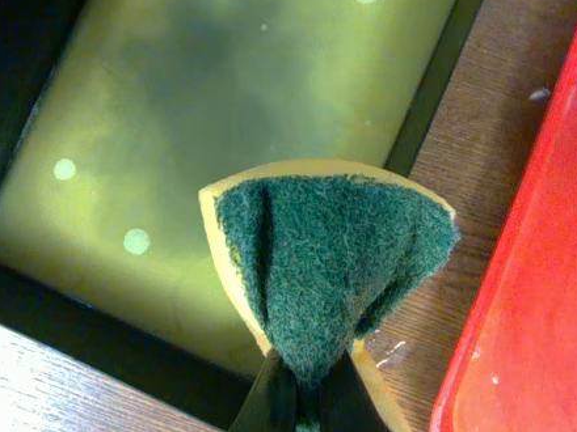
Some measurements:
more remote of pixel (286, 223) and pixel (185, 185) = Pixel (185, 185).
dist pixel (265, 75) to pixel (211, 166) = 2 inches.
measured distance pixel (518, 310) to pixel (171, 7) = 9 inches.
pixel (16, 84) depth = 8 inches.
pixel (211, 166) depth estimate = 8 inches.
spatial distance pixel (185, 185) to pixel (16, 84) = 4 inches.
